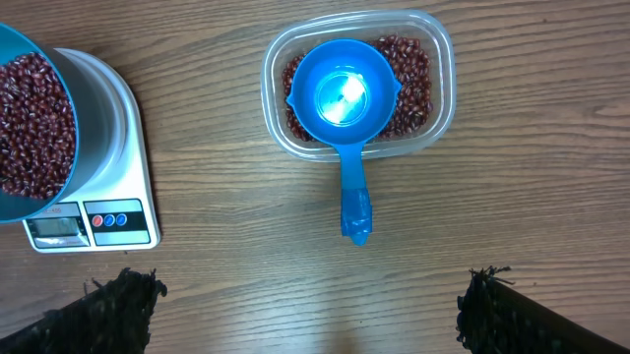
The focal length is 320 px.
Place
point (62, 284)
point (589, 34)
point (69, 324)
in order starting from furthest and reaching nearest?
1. point (62, 284)
2. point (589, 34)
3. point (69, 324)

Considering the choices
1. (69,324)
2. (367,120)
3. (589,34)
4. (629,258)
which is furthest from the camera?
(629,258)

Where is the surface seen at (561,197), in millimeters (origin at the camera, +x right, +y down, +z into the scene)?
(267, 23, 338)

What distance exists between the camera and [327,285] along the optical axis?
1.214 ft

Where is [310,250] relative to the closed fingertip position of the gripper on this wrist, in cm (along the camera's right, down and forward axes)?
(-0.2, 5.1, 27.1)

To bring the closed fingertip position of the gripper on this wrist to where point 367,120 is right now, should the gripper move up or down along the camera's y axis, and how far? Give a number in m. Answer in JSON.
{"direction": "up", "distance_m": 0.084}

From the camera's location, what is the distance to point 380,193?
34.9cm

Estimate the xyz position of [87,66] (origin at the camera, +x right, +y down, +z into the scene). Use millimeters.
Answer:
(-218, -106, 307)

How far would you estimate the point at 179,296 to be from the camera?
0.39 m

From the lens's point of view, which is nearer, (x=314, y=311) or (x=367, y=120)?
(x=367, y=120)

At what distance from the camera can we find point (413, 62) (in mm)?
288

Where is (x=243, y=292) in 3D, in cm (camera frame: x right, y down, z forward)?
(-8.2, 14.0, 37.9)

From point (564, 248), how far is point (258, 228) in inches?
13.34

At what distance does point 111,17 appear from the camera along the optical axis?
34.0 centimetres

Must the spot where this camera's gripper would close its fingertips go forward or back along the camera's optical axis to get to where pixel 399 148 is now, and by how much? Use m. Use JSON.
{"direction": "forward", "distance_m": 0.183}

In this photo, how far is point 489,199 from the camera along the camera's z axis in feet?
1.12

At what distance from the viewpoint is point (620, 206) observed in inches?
13.23

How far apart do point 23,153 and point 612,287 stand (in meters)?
0.63

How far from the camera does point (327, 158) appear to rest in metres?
0.29

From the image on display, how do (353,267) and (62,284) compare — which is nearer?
(353,267)

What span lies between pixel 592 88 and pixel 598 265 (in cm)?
19.1

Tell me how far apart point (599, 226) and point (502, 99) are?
0.17 meters

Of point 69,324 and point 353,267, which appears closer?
point 69,324

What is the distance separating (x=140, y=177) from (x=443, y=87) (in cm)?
31.5

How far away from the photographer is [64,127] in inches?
11.85

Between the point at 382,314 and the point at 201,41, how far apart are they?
36.6cm

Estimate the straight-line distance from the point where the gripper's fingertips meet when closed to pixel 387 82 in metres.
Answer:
0.22
